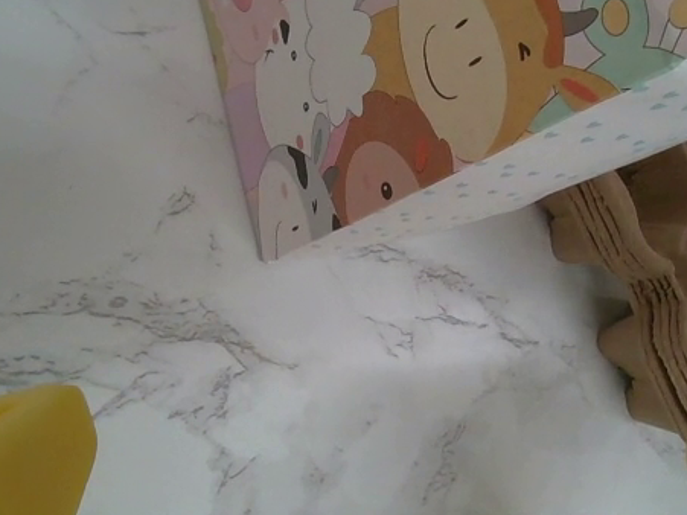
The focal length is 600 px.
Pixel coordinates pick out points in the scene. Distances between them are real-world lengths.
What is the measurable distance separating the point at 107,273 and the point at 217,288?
4.0 cm

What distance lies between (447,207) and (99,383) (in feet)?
0.421

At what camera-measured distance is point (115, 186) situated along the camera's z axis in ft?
0.727

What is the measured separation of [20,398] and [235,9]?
0.184 metres

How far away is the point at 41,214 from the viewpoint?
207 millimetres

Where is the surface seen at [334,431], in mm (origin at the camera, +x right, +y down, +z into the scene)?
(-3, 71, 247)

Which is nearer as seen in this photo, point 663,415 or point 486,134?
point 486,134

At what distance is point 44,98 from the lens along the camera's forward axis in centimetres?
21.5

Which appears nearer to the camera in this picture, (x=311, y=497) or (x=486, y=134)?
(x=486, y=134)

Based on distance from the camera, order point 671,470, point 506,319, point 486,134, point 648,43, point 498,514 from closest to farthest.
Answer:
point 648,43 → point 486,134 → point 498,514 → point 506,319 → point 671,470

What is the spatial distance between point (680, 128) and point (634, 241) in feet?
0.514

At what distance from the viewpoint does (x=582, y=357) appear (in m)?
0.342

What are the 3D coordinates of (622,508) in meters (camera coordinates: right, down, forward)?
(0.159, 0.143, 0.331)

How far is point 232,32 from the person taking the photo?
238 mm

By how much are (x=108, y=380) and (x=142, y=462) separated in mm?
30

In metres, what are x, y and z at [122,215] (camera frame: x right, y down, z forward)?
(-0.080, -0.015, 0.221)

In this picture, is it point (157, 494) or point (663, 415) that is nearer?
point (157, 494)

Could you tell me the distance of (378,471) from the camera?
0.253 metres

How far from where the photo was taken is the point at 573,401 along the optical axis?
32.9cm

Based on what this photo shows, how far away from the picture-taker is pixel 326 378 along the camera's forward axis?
250 millimetres

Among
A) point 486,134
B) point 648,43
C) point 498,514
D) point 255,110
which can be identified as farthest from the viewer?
point 498,514

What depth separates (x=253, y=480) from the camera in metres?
0.225

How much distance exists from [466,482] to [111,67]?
234 mm
